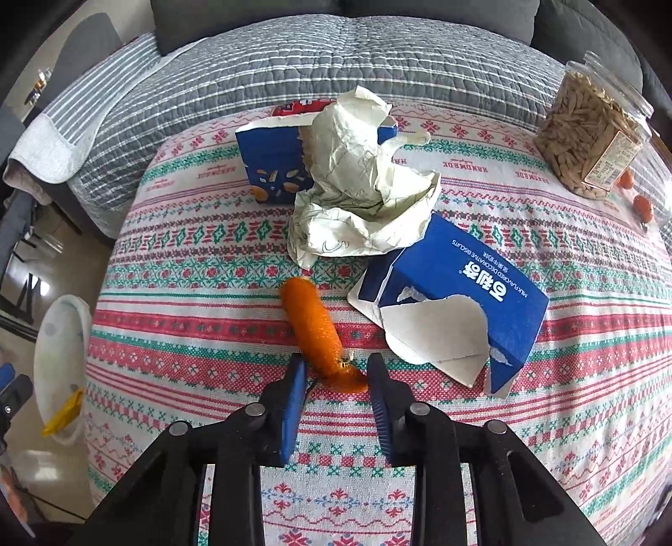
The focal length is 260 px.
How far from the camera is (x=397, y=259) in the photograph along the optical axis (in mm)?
128

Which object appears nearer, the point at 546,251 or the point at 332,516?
the point at 332,516

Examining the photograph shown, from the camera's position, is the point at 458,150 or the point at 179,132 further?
the point at 179,132

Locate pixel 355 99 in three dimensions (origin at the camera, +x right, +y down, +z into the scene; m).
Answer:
(0.008, -0.090, 0.094)

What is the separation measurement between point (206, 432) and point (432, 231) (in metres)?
0.140

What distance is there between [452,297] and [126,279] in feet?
0.775

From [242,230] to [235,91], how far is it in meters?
0.200

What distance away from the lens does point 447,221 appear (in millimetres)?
135

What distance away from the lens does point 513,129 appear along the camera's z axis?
188 mm

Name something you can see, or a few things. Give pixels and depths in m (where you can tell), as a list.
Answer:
- orange net (311,324)
- crumpled paper (361,181): 0.111 m
- torn blue box (462,286): 0.121 m

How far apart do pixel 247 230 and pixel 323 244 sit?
0.074 meters

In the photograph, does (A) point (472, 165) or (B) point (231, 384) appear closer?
(B) point (231, 384)

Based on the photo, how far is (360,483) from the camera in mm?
107

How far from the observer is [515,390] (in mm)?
116

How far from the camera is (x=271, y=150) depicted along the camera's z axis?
0.131 meters

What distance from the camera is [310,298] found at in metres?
0.127

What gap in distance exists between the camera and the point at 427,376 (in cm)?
12.5

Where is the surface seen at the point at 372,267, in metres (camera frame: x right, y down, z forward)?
(0.019, -0.015, 0.140)
